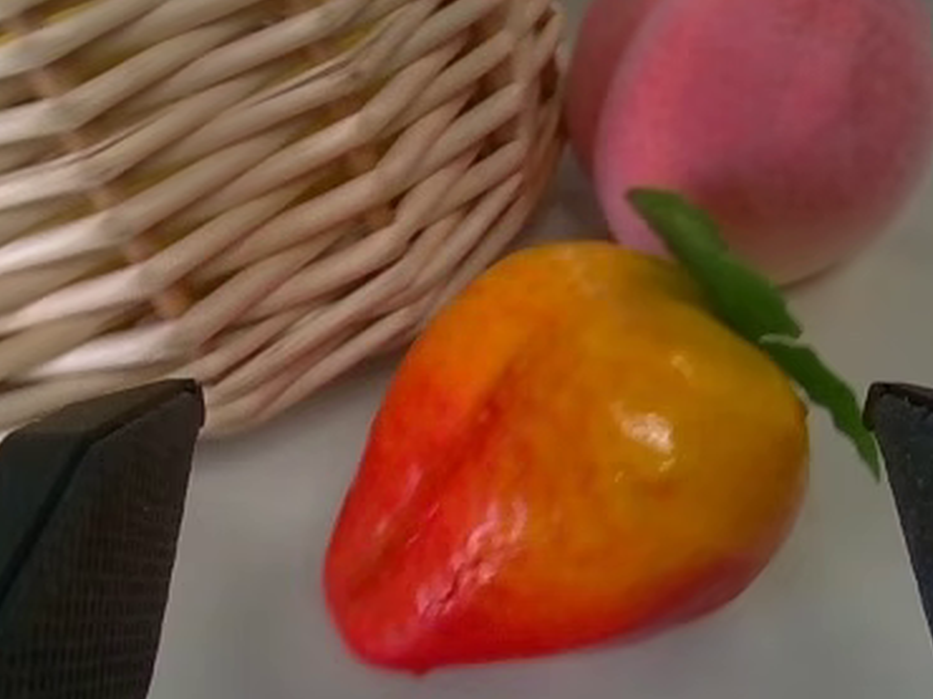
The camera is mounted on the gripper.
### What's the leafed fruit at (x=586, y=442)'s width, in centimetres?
It's about 6.4cm across.

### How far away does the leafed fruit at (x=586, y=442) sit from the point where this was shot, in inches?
Its depth is about 5.0in.

